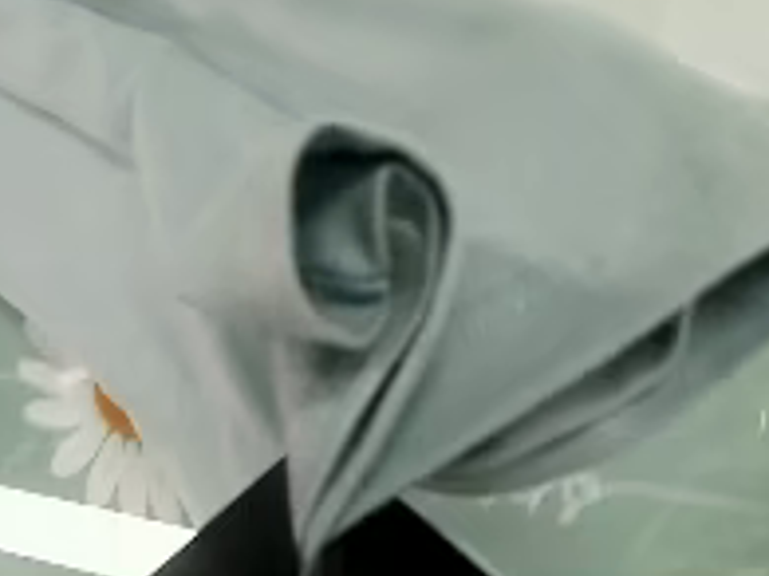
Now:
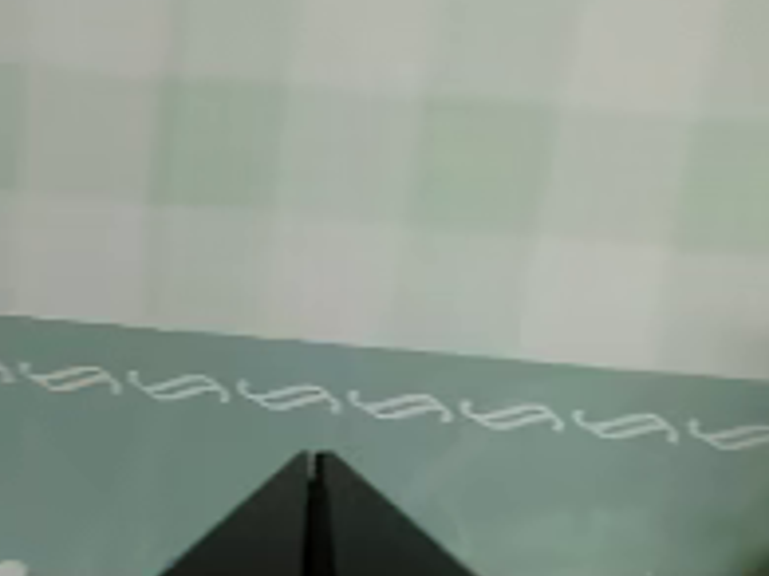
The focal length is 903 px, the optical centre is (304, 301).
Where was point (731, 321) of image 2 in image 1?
out of view
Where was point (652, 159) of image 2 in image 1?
out of view
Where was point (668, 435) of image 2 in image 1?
out of view
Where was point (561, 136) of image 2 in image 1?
out of view
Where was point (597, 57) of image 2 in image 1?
out of view
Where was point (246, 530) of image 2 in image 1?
on the gripper
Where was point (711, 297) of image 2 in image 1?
out of view
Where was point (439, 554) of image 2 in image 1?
on the gripper
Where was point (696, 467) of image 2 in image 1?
out of view
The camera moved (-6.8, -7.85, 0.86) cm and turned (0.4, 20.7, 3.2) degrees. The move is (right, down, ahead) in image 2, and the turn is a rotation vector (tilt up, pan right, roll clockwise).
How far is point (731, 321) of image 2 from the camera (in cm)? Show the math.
Match in image 1: out of view, so can't triangulate
Estimated depth ≈ 29.1 cm
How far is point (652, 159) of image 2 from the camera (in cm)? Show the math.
Match in image 1: out of view, so can't triangulate
Estimated depth ≈ 28.1 cm
